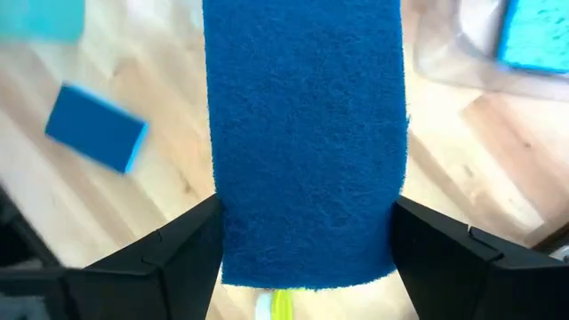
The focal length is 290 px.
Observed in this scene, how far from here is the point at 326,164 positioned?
9.3cm

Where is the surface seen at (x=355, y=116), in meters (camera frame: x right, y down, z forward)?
(0.023, -0.013, 0.092)

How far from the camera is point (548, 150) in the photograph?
0.280 metres

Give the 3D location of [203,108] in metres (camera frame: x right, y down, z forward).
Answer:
(-0.087, -0.054, 0.316)

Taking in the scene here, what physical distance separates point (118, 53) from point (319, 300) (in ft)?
1.152

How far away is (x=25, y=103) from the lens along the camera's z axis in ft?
1.120

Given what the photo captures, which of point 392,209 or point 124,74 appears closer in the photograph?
point 392,209

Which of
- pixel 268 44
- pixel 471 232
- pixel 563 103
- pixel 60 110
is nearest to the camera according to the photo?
pixel 471 232

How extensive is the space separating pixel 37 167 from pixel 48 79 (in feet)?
0.345

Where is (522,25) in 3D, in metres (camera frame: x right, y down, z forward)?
(0.219, -0.121, 0.262)

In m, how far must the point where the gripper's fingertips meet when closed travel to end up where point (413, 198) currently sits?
0.224

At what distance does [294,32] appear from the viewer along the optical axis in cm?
9.2

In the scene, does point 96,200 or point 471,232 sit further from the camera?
point 96,200

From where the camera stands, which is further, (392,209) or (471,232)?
(392,209)

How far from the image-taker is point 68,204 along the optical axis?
13.29 inches

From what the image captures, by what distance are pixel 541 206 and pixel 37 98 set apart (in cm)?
56.0

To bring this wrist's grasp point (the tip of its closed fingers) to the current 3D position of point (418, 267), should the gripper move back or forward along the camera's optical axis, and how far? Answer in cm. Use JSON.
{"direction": "back", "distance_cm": 2.7}

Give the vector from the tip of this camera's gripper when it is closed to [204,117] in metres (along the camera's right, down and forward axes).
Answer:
(-0.097, -0.062, 0.207)

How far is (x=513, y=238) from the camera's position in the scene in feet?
0.934

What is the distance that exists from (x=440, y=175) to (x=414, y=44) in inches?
5.29

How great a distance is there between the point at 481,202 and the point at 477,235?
0.265 meters

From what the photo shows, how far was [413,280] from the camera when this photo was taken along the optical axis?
0.085 metres

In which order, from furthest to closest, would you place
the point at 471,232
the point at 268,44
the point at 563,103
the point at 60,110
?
the point at 60,110 > the point at 563,103 > the point at 268,44 > the point at 471,232

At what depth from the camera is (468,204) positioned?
288mm

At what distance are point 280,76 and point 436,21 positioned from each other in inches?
10.66

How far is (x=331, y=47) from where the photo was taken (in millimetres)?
92

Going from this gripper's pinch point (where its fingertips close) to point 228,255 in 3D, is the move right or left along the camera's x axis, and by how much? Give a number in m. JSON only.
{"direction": "left", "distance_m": 0.029}
